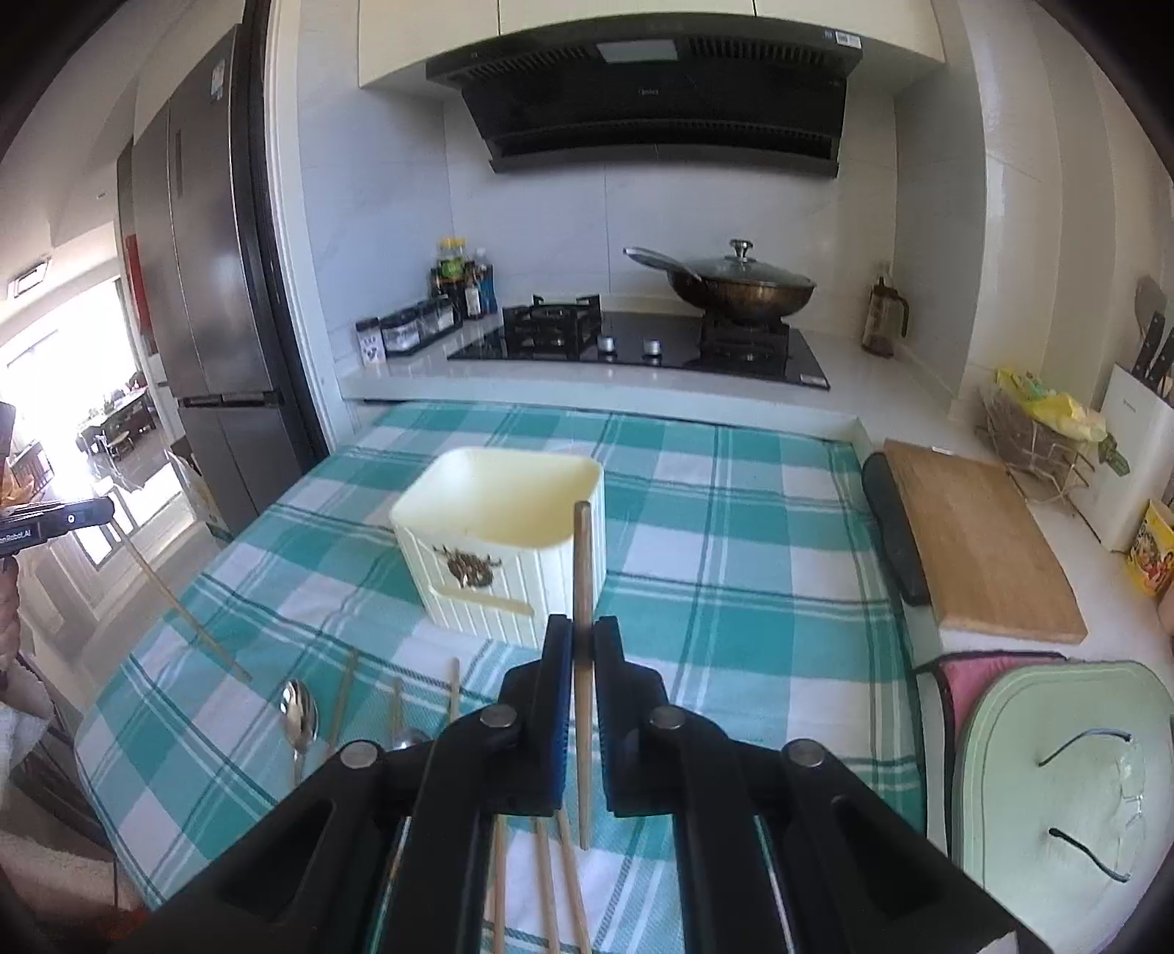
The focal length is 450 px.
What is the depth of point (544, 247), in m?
1.135
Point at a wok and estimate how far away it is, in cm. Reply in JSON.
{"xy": [739, 286], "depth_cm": 70.8}
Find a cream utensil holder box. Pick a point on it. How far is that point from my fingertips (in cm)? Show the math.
Where the fingertips would meet: pixel (583, 632), depth ~ 12.9 cm
Cream utensil holder box: pixel (483, 525), depth ~ 45.7 cm
Ahead = object depth - fingertip depth = 45.7 - 12.9 = 32.8 cm
Right of the fingertips ~ -10.0 cm
Down from the fingertips ~ -1.9 cm
Distance = sqrt(ahead**2 + right**2 + down**2) = sqrt(32.8**2 + (-10.0)**2 + (-1.9)**2) = 34.3 cm
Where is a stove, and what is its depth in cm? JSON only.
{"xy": [544, 329], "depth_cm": 94.2}
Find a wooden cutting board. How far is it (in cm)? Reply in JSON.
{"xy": [952, 505], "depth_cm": 38.3}
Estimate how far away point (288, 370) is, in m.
0.825
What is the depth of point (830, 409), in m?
0.626
